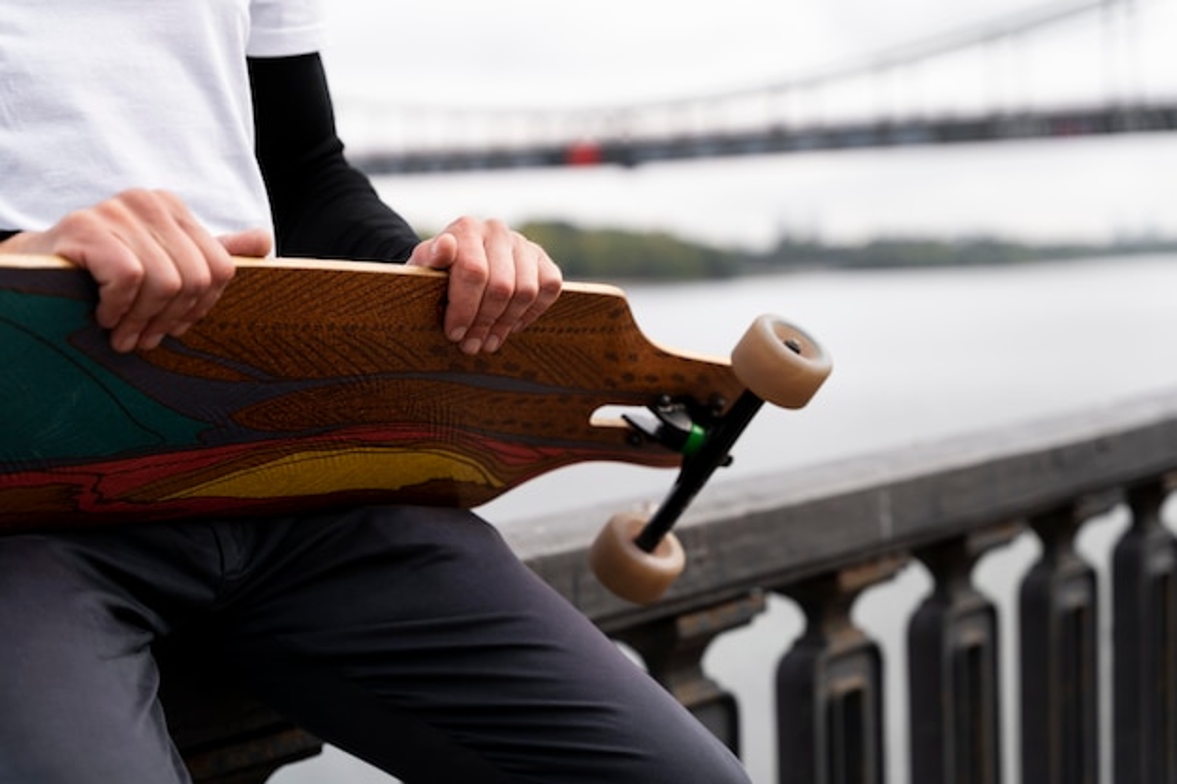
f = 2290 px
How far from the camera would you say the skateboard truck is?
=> 1.50 meters.
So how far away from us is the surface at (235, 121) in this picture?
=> 1.44 meters.
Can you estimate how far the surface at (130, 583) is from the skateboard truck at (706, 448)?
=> 0.39 meters.
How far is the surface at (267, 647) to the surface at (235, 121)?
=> 0.33 meters.
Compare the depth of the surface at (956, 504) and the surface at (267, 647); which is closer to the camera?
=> The surface at (267, 647).
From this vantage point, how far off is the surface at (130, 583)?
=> 1.31 meters.
